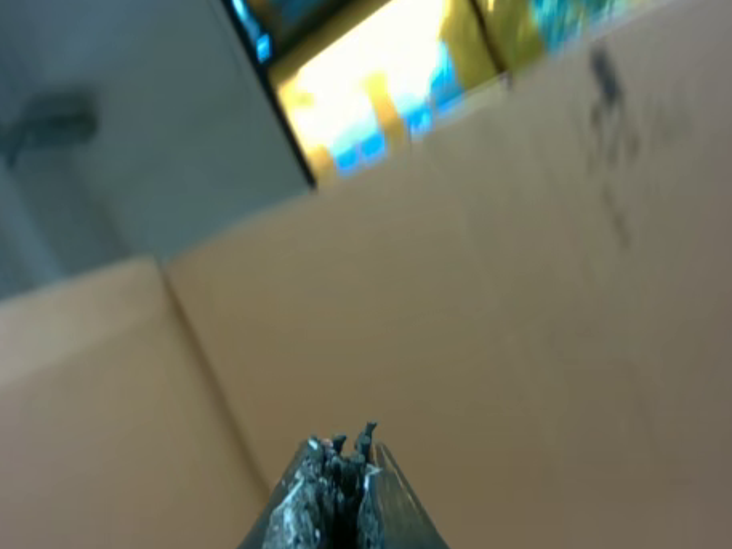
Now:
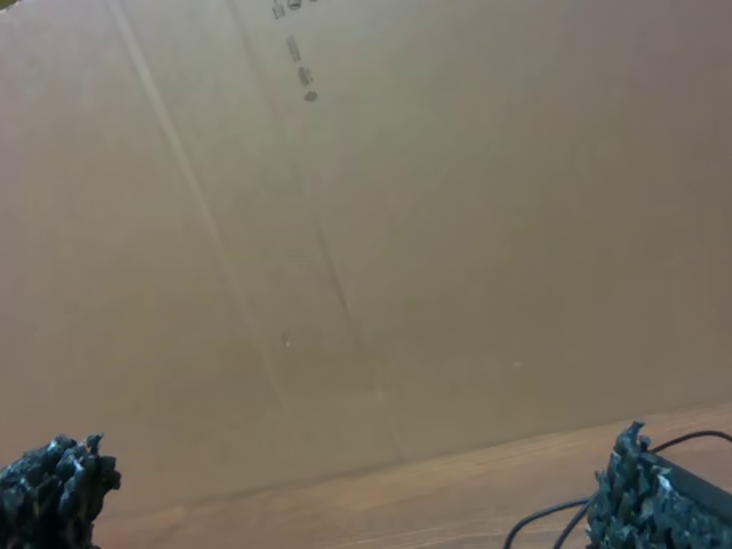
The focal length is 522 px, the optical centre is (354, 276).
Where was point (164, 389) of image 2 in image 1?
[461, 483]
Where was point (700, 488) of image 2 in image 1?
on the gripper
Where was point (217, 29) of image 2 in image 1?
[529, 187]
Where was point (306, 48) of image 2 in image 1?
[623, 202]
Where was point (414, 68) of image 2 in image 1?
out of view
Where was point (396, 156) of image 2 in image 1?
[725, 304]
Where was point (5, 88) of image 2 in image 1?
[340, 234]
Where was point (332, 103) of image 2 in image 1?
[650, 252]
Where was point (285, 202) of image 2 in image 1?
[593, 339]
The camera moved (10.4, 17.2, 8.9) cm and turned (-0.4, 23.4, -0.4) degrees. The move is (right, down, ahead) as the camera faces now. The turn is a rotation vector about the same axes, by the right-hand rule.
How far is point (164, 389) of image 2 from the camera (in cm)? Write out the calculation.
In image 1: (461, 483)
Lens distortion: small
Corrected for the turn = (461, 483) rotated by (0.4, -23.4, 0.4) degrees = (243, 479)
Shift in y = 479 - 389 = 90 px
Pixels from centre = 479 - 276 = 203 px
Depth = (focal length * move down - pixels from centre * move ahead) / shift = (522 * 17.2 - 203 * 8.9) / 90 = (8978.4 - 1806.7) / 90 = 7171.7 / 90 = 79.7 cm
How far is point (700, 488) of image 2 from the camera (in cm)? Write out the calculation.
In image 1: it moves with the camera, so can't triangulate
Estimated depth: about 7.2 cm
